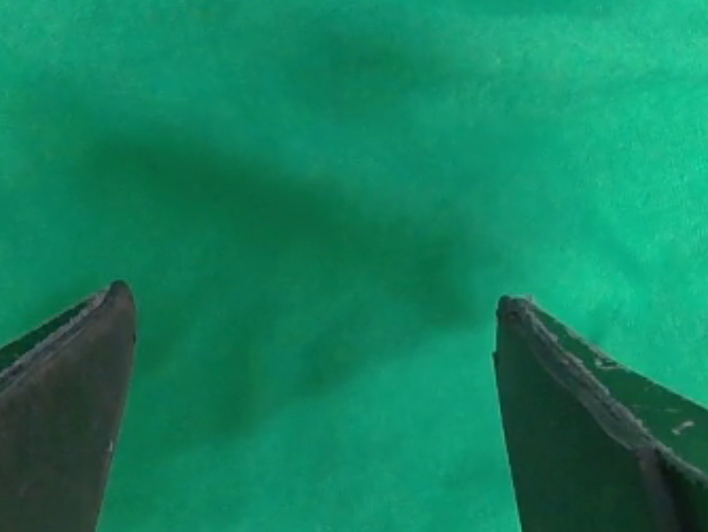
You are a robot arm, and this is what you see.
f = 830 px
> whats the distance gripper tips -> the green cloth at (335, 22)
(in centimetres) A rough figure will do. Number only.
6
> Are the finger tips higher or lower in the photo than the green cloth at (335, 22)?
lower
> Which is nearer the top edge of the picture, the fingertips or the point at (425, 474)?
the fingertips
